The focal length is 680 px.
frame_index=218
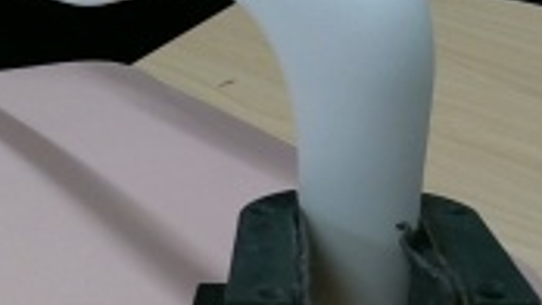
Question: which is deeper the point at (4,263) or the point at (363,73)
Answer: The point at (4,263).

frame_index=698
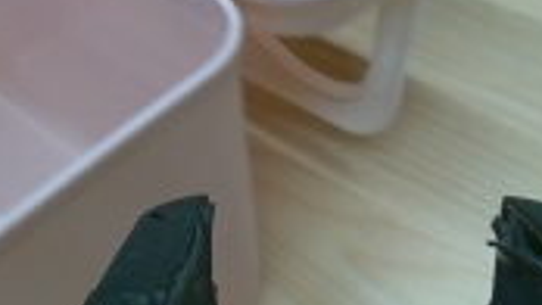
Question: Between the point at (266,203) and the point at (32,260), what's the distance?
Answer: It comes to 163 millimetres.

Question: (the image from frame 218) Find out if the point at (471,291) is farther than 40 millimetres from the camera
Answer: yes

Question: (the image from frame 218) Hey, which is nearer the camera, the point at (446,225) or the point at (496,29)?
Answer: Should be the point at (446,225).

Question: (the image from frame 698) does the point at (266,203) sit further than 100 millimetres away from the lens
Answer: yes

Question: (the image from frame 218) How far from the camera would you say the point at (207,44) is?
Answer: About 627 millimetres from the camera.

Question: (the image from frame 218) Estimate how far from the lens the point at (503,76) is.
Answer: Around 495 millimetres.

